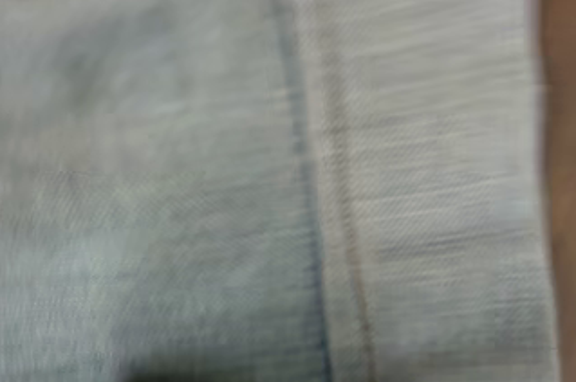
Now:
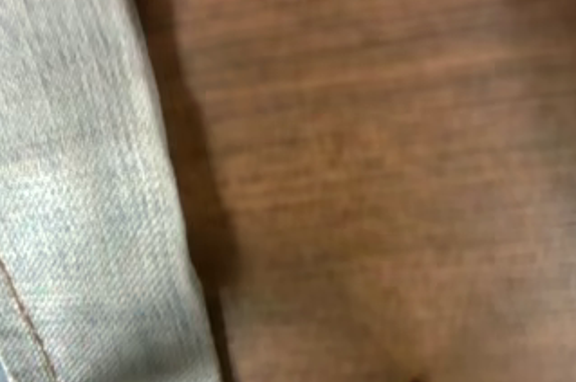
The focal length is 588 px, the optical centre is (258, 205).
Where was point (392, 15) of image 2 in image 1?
out of view
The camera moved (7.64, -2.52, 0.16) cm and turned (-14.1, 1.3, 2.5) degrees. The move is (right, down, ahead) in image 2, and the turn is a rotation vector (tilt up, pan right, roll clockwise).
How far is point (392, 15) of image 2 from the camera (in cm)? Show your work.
In image 1: out of view, so can't triangulate
Depth ≈ 6.9 cm
